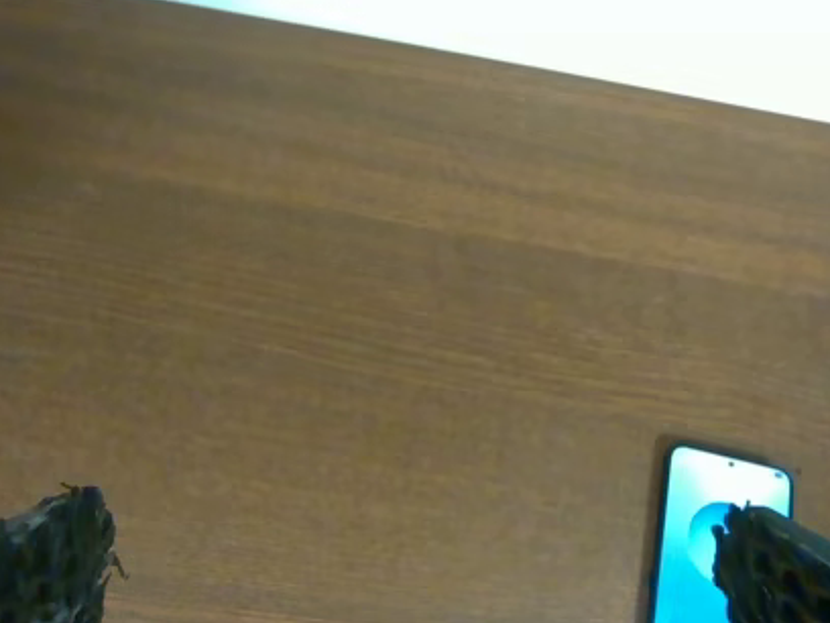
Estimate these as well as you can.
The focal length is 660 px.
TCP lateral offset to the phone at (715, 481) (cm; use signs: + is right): 16.8
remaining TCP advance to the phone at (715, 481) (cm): 23.0
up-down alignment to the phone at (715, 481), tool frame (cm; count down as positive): 19.1
